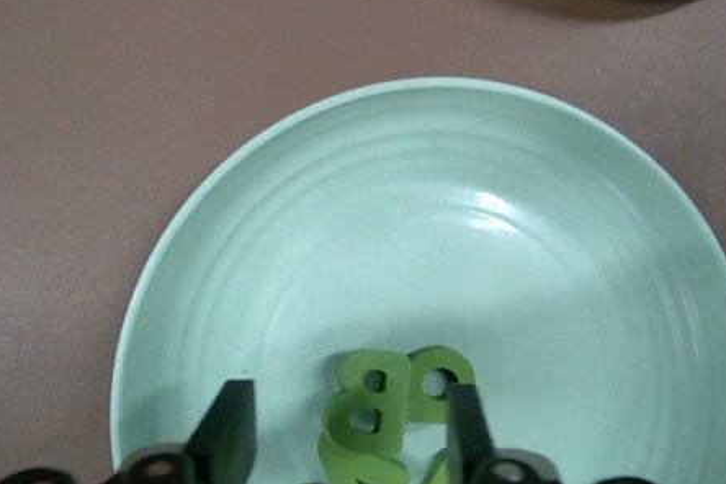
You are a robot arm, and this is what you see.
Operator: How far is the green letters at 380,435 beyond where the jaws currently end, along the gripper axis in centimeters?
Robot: 3.7 cm
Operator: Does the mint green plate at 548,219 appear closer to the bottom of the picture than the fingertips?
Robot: no
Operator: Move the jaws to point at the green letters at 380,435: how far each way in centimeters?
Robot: right 0.7 cm / down 1.9 cm
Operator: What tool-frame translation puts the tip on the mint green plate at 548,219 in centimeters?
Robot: right 6.5 cm / up 4.8 cm / forward 5.7 cm
